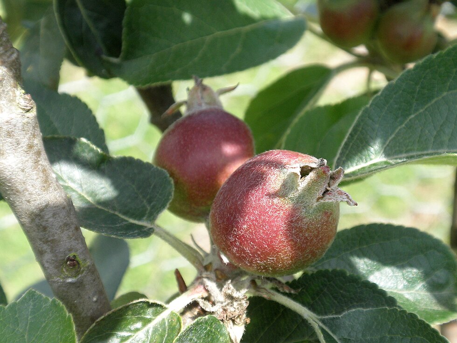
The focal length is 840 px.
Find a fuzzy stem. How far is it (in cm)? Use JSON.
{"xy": [180, 247], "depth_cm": 20.4}
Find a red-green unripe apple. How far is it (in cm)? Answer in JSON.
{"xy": [277, 212], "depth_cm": 17.4}
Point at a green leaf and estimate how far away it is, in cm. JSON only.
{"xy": [400, 267], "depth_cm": 21.8}
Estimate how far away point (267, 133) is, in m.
0.29
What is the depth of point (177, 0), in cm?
23.3
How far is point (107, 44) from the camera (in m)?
0.23
